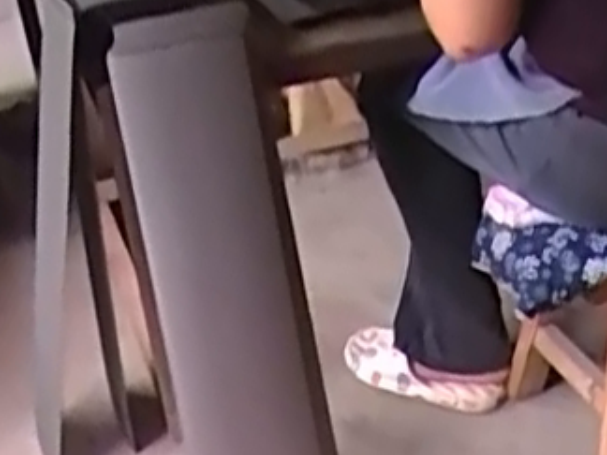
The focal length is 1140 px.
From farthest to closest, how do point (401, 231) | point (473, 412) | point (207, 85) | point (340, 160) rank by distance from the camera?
1. point (340, 160)
2. point (401, 231)
3. point (473, 412)
4. point (207, 85)

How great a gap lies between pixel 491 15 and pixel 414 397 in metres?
0.533

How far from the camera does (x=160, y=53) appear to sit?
133.9 centimetres

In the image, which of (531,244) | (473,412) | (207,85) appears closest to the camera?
(531,244)

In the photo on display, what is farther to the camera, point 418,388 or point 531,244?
point 418,388

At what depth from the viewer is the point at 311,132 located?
7.093 ft

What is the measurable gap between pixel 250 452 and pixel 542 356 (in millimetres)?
389

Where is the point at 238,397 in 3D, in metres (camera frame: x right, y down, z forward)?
(-0.078, 0.206, 1.382)

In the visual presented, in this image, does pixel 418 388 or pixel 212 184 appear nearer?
pixel 212 184

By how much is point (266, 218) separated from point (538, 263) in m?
0.352

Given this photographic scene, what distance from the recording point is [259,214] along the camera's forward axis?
138.0 cm

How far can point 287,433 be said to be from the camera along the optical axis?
1.378 meters

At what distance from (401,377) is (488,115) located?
1.456 ft

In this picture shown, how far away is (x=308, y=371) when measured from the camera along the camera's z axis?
1.416 metres

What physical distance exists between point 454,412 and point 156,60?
592 mm

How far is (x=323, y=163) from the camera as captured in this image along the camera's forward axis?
2.082m

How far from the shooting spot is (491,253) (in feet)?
4.235

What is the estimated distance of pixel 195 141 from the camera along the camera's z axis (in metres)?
1.352

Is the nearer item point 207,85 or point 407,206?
point 207,85

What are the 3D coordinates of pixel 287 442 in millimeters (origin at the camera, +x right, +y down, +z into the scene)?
(-20, 261, 1377)

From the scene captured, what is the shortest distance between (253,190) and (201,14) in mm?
213

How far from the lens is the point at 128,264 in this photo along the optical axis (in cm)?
154.0

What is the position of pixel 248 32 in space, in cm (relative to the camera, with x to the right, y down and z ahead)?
(-6.2, -22.1, 132.2)
